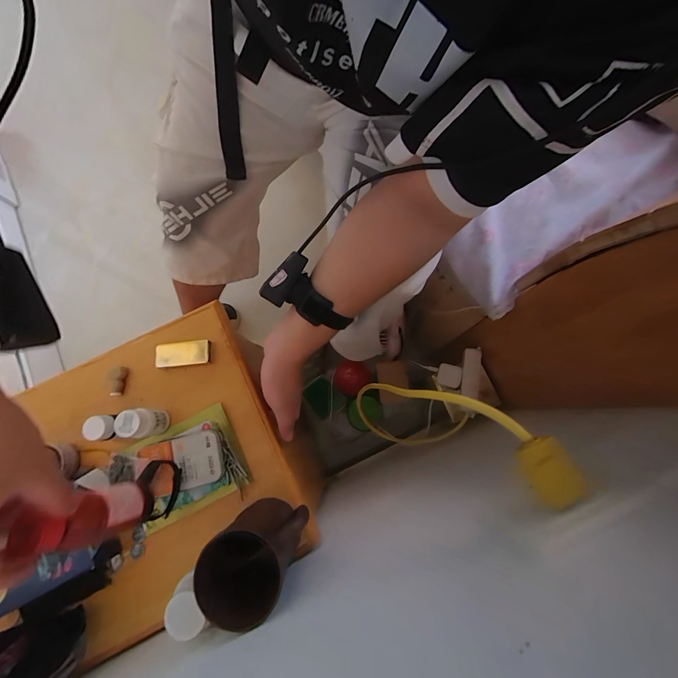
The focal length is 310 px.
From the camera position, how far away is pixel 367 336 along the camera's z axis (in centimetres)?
52.0

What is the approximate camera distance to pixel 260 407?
0.43 meters

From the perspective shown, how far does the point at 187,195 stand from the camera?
52.9 centimetres

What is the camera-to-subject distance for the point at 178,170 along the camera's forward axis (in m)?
0.51

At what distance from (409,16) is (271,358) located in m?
0.34

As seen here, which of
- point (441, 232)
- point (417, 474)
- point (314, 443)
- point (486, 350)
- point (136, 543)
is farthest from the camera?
point (314, 443)

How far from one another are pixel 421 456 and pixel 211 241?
0.57 metres

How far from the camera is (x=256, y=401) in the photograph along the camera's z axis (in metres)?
0.43

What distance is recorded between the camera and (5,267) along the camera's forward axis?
0.705ft

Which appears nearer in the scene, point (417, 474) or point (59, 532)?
point (59, 532)

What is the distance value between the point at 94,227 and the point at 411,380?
1107mm

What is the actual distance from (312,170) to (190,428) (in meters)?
0.75

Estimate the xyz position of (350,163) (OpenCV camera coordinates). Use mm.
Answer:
(15, -245, 434)

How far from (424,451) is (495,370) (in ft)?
0.64

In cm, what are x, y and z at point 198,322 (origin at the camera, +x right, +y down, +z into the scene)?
(-20.8, -2.5, 46.0)

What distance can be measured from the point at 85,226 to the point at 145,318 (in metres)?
0.34

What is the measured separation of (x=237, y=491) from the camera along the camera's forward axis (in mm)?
399

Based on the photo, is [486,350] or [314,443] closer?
[486,350]

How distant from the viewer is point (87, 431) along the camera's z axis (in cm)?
37.6

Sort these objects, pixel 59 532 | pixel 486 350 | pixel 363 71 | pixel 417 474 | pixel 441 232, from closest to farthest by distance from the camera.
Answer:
pixel 59 532 < pixel 363 71 < pixel 441 232 < pixel 417 474 < pixel 486 350

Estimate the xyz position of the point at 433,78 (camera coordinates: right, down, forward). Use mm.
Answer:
(69, -192, 229)

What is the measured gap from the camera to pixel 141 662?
344mm

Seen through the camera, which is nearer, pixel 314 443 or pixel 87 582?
pixel 87 582
